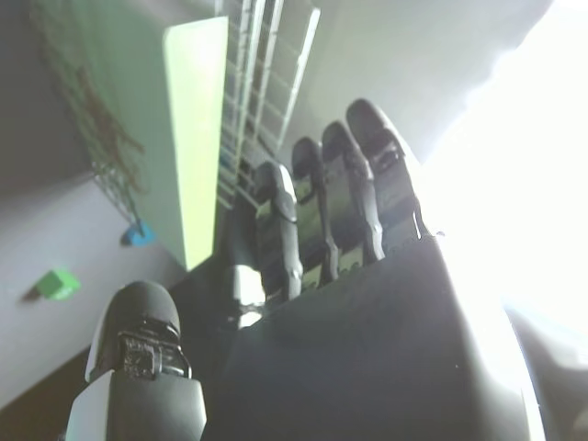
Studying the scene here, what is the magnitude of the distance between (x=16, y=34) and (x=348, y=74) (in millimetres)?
319

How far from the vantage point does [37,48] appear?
0.205 meters

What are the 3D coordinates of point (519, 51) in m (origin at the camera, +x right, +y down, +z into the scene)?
(0.205, -0.174, 0.287)

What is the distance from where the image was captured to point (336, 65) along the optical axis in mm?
384

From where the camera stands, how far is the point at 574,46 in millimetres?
267

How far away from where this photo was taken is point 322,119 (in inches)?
17.48

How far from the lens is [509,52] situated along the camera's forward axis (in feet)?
0.956

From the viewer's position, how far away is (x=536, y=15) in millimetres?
266

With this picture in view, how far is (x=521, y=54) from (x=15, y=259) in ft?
1.903

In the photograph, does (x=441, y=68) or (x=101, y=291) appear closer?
(x=441, y=68)

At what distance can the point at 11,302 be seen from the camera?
0.375 m

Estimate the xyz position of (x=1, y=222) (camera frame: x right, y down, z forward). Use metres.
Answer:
(-0.301, -0.006, 0.282)

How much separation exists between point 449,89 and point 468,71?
0.082ft

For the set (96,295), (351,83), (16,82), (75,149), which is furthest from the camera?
(96,295)

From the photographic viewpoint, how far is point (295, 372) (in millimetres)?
75

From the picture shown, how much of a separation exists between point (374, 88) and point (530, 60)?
0.163 m

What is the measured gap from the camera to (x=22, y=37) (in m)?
0.193

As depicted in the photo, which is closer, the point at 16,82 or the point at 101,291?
the point at 16,82

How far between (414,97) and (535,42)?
4.82 inches

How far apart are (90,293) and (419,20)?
2.106 feet

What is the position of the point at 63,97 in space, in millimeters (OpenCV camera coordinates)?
(-205, -109, 242)

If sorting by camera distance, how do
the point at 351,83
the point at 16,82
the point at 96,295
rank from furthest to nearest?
the point at 96,295 → the point at 351,83 → the point at 16,82

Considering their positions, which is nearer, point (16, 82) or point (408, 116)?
point (16, 82)
